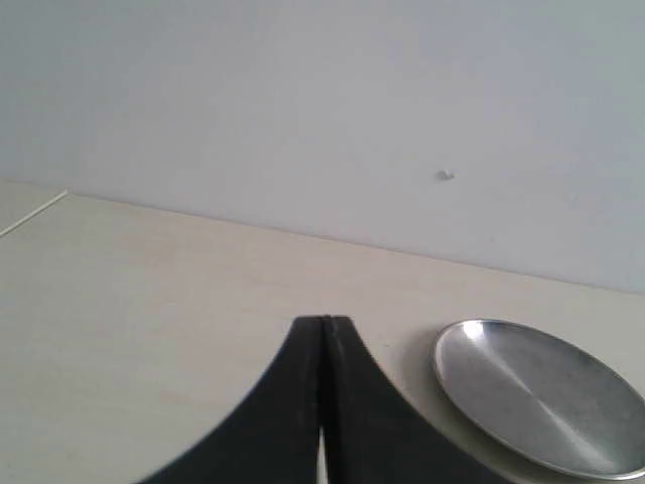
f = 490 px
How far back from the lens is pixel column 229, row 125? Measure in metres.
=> Roughly 0.675 m from the viewpoint.
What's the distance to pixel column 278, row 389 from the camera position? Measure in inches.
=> 3.1 in.
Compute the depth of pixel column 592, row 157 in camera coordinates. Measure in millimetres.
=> 671 mm or so.
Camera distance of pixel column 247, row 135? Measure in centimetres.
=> It's roughly 68.0 cm from the lens.
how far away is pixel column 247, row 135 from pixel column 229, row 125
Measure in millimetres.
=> Close to 27 mm.
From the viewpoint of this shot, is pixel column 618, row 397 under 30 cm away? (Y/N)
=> N.
